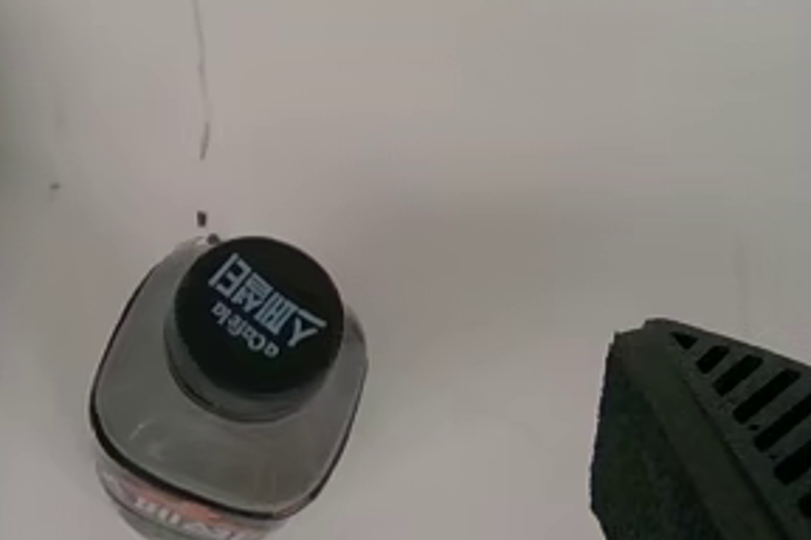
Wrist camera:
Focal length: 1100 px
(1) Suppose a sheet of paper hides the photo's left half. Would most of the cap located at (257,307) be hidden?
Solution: Yes
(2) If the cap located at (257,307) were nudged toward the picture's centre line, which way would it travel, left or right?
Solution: Right
